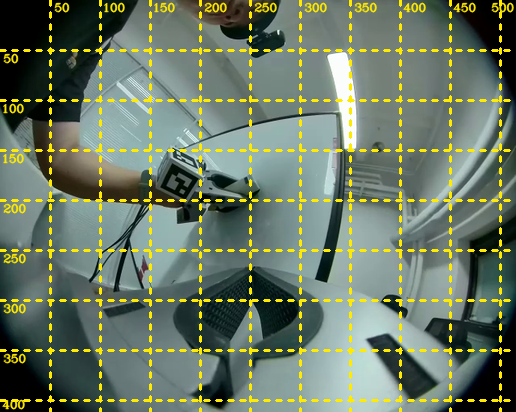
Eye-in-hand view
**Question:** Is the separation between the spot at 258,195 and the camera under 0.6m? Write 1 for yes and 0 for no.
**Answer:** 1

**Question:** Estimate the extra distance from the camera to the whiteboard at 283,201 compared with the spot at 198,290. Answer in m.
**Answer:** 0.189

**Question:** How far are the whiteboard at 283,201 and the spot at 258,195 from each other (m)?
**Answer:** 0.066

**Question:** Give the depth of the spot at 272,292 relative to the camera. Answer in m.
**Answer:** 0.074

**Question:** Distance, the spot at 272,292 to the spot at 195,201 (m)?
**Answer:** 0.220

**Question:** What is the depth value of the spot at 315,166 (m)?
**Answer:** 0.257

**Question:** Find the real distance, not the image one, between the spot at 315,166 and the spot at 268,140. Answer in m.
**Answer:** 0.203

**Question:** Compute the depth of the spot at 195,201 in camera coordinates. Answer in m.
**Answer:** 0.231

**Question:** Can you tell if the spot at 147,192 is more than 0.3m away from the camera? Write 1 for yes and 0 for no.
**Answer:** 0

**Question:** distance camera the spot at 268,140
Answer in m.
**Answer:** 0.381

